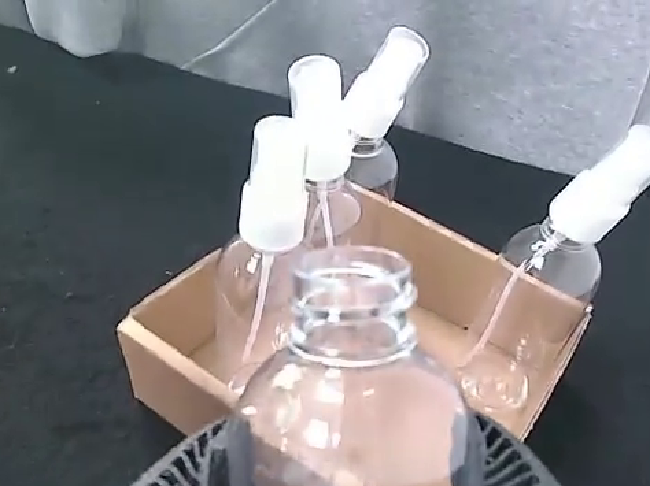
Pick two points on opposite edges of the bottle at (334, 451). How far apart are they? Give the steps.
Actual size ~ 4.4 cm
Edge pixels: (228, 451), (482, 451)
Size in the image = 482 - 228 = 254 px
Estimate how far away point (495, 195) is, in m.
0.404
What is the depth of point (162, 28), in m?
0.474
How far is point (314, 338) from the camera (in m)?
0.098
